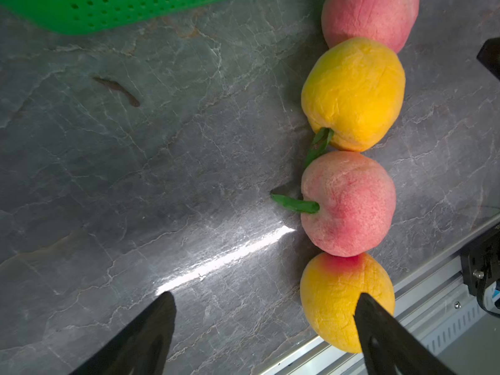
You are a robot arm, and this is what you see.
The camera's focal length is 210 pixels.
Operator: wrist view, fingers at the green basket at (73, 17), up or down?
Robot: Up
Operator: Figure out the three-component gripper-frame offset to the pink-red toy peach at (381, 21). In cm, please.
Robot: 8.8 cm to the right, 12.0 cm up and 12.6 cm forward
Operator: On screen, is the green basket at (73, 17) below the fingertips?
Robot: No
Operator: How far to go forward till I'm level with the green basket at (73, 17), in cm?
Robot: 9.0 cm
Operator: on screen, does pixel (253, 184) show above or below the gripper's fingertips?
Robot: Above
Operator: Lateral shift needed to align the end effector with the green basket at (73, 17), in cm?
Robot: 11.2 cm to the left
